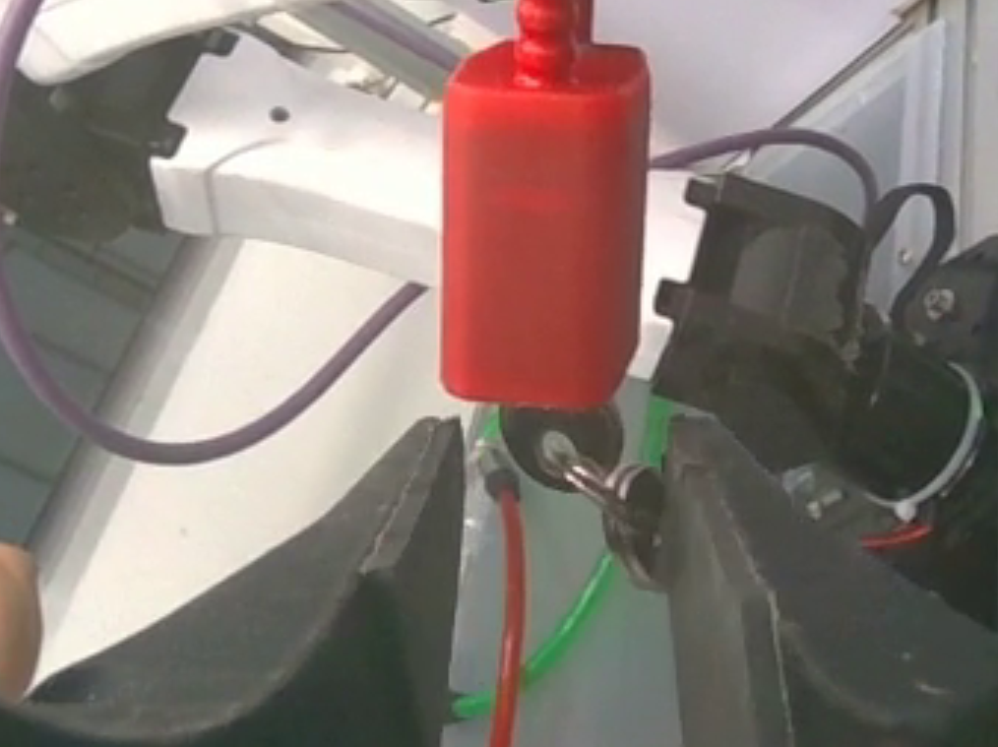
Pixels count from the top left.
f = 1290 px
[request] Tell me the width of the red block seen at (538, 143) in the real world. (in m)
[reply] 0.018 metres
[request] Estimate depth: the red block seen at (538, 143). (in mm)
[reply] 114 millimetres
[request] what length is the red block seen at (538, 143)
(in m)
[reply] 0.030 metres
